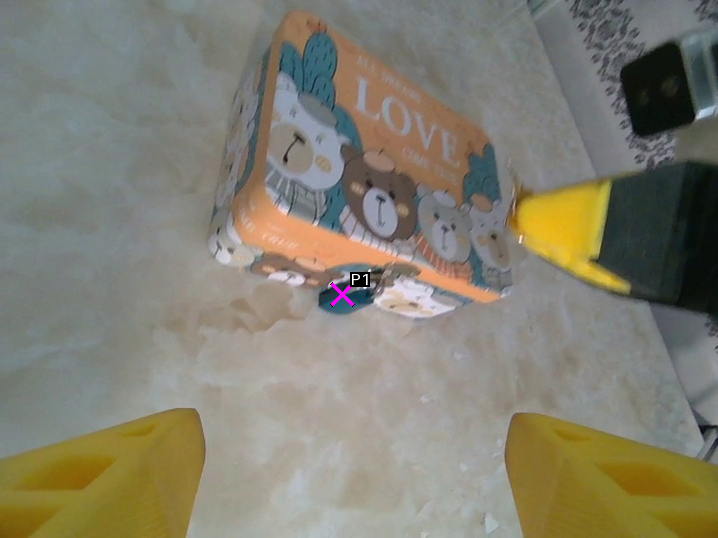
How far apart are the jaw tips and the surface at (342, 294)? 0.164 meters
